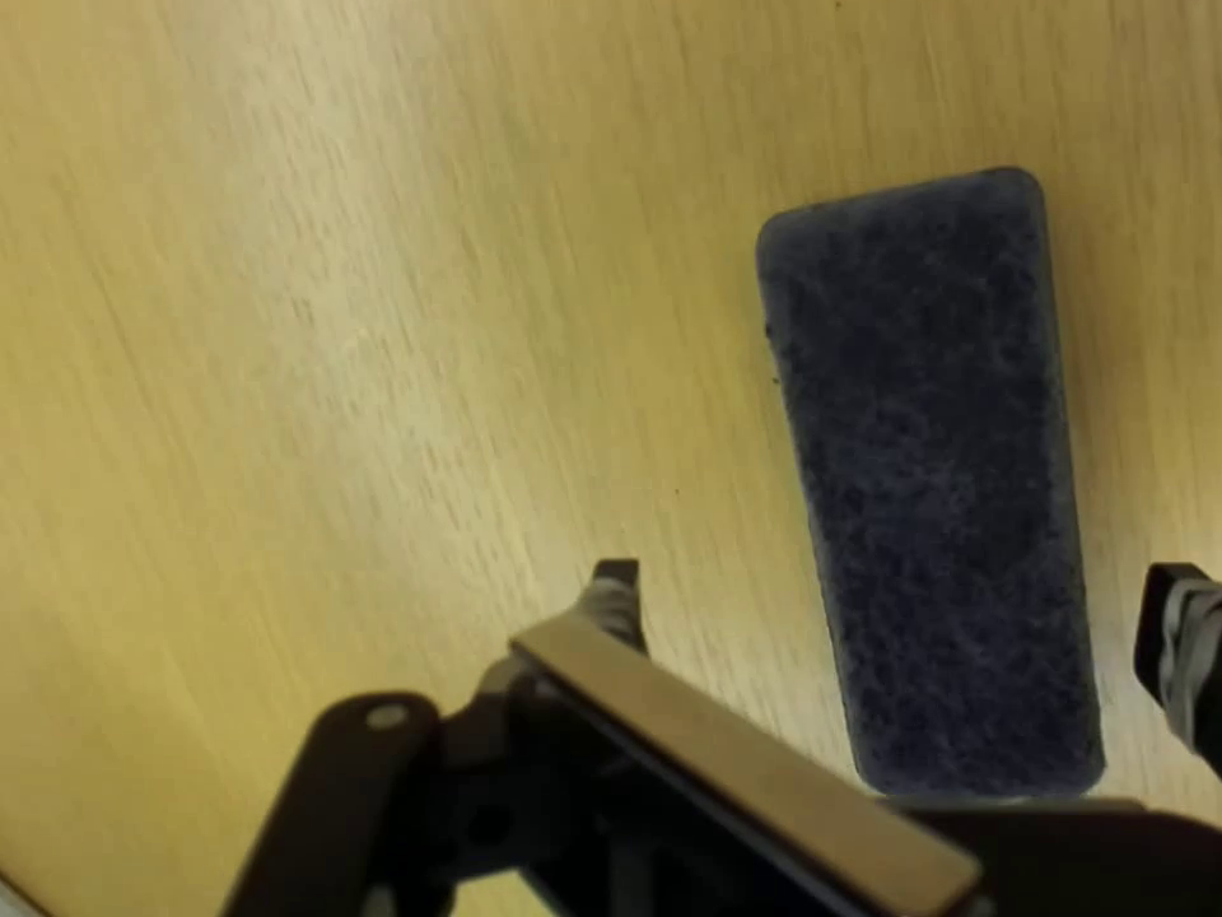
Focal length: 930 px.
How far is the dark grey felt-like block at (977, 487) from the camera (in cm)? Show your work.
Physical span ≈ 4.8 cm
Edges: (808, 506), (1072, 478)
Span in the image = √((1072 - 808)² + (506 - 478)²) = 265 px
Distance from the camera = focal length × physical span / span in the image = 930 × 4.8 / 265 = 16.8 cm
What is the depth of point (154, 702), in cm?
28.2
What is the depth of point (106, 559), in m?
0.267
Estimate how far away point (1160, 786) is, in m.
0.216
